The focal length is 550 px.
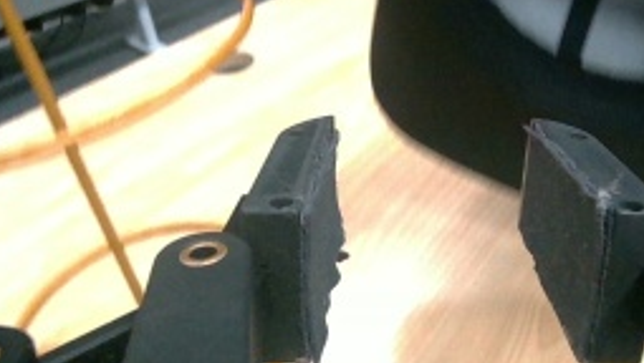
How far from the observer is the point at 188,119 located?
49.4cm

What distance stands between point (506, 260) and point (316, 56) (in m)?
0.311

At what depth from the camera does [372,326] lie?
1.019 feet

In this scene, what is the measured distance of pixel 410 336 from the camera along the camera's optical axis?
0.993 ft

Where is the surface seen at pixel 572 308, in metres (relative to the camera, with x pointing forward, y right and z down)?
(0.081, 0.038, 0.020)

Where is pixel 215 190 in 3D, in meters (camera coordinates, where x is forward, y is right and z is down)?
(0.416, -0.077, 0.006)

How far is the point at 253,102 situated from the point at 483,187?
0.228 metres

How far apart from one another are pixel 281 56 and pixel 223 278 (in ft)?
1.713

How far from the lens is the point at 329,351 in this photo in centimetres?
30.3

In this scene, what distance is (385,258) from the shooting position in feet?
1.136

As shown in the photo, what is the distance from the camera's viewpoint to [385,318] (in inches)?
12.33

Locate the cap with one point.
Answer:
(604, 6)

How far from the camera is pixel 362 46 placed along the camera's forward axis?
569 millimetres

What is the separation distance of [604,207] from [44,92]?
21.0 centimetres

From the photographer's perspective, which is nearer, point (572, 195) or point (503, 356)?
point (572, 195)

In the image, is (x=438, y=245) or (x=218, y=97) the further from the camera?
(x=218, y=97)

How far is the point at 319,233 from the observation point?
0.084m

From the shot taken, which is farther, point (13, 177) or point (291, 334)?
point (13, 177)
